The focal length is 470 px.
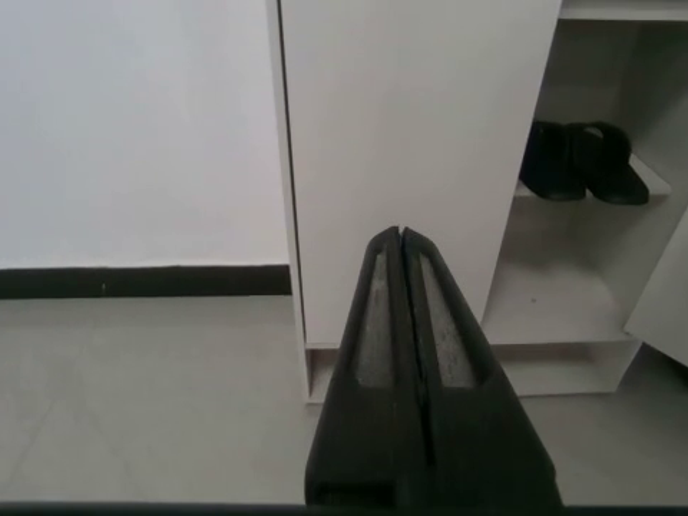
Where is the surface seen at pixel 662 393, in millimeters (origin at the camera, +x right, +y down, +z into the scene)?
(529, 225, 747)

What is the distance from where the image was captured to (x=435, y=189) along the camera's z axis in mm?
485

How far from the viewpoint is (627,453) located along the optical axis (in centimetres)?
67.7

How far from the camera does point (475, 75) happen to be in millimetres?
415

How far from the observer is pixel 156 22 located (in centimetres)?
62.4

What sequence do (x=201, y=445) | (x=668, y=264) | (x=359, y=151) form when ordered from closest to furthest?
(x=359, y=151) → (x=668, y=264) → (x=201, y=445)

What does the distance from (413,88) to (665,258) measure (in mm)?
401

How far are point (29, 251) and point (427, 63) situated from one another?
0.775 meters

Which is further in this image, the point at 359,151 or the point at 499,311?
the point at 499,311

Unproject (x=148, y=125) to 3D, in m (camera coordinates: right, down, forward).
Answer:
(-0.289, -0.197, 0.709)

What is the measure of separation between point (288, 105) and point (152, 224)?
0.489 m

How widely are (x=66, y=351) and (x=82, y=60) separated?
1.564ft

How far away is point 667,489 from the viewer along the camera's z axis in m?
0.638

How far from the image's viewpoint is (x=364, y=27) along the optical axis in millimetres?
384

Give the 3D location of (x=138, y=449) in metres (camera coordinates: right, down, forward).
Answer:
(-0.299, 0.279, 0.689)

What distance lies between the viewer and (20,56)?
0.648 metres

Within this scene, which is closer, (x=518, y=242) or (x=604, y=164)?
(x=604, y=164)

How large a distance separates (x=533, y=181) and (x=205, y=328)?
23.62 inches

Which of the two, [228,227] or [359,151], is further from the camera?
[228,227]

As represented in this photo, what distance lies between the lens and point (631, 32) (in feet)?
2.117

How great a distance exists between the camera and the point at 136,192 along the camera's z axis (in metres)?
0.777

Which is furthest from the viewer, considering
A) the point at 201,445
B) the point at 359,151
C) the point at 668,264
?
the point at 201,445

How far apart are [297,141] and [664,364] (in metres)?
0.761
